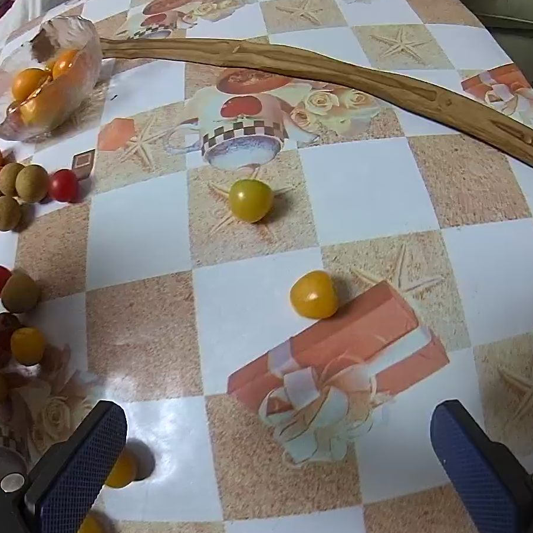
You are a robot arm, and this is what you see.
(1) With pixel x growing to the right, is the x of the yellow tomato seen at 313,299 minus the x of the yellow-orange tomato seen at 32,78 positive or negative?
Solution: positive
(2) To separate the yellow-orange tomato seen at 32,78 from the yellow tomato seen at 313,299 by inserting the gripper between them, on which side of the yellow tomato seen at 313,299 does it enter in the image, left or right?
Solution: left
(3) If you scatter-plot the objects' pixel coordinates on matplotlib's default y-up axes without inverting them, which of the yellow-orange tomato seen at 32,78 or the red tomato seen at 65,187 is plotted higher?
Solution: the red tomato
